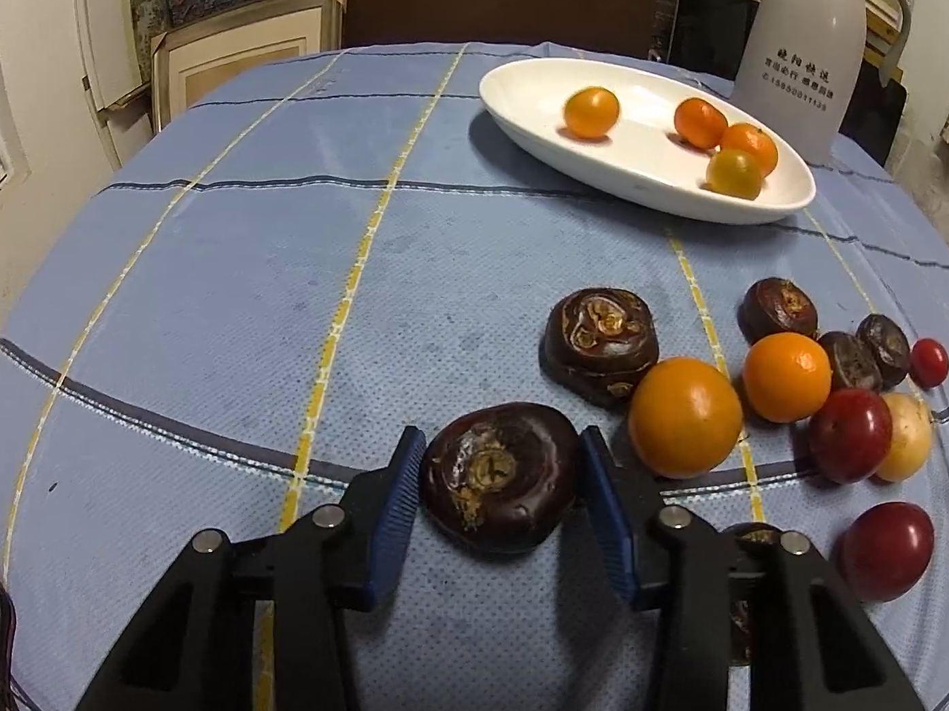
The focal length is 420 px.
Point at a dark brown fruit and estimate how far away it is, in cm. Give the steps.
Location: (496, 477)
Opposite edges: (420, 473), (574, 480)
Size in pixels = √((574 - 420)² + (480 - 473)²) = 154 px
Actual size ≈ 4.1 cm
Depth = focal length · actual size / size in pixels = 420 · 4.1 / 154 = 11.2 cm
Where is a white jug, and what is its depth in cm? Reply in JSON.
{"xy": [791, 81], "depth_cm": 29.1}
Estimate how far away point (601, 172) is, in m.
0.19
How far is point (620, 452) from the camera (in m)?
0.13
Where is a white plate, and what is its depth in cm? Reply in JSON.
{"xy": [519, 94], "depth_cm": 28.5}
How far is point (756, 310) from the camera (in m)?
0.16
